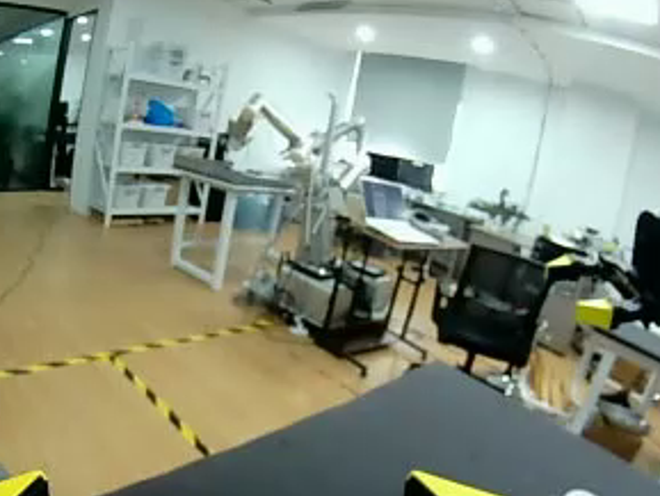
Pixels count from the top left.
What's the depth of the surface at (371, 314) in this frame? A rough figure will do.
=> 3.15 m
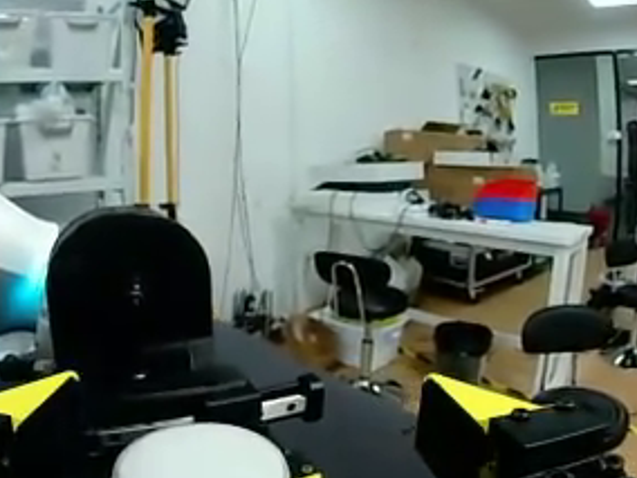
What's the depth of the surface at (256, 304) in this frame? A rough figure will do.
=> 2.69 m
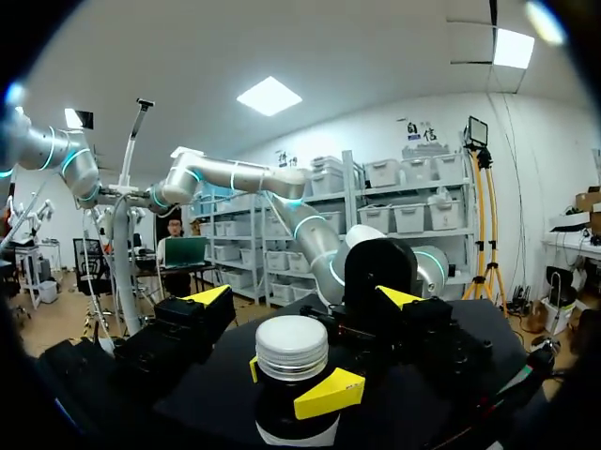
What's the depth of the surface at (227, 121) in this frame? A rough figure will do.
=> 2.59 m
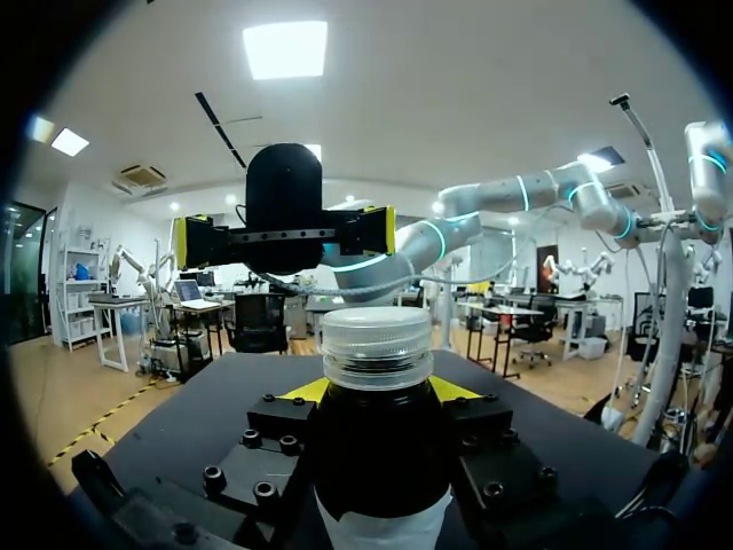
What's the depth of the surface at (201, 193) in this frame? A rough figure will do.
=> 3.11 m
